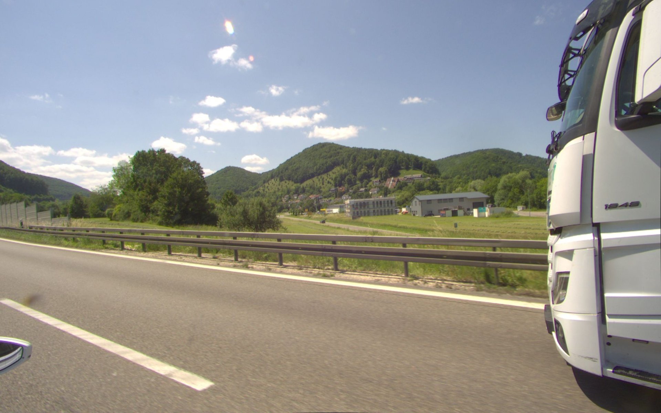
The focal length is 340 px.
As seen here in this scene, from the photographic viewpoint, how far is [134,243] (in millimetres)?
17322

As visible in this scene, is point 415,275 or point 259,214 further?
point 259,214

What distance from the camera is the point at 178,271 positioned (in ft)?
30.9

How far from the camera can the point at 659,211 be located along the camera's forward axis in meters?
2.44

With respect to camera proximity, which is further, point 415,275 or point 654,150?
point 415,275

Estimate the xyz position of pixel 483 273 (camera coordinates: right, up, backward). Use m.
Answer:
(3.42, -1.32, -7.60)

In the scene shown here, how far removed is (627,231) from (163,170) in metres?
81.1

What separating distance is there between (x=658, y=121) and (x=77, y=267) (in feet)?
42.0

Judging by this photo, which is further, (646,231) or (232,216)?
(232,216)

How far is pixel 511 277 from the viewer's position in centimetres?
738

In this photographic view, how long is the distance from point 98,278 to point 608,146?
9.99 m

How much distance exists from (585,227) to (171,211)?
65129 mm

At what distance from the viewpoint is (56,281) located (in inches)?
316

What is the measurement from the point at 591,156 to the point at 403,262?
5.30 meters

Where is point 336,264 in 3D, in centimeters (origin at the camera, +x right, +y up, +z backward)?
(16, -134, -913)

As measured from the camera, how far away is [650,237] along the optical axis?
8.08 feet

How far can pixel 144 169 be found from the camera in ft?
241

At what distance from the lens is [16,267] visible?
405 inches

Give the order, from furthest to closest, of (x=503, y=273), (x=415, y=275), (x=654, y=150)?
(x=415, y=275) → (x=503, y=273) → (x=654, y=150)

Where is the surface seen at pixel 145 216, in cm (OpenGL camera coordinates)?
(-3485, -62, -6334)

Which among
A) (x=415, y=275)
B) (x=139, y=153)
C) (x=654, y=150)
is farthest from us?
(x=139, y=153)

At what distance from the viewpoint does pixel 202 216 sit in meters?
61.4

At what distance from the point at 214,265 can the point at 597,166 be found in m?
9.83
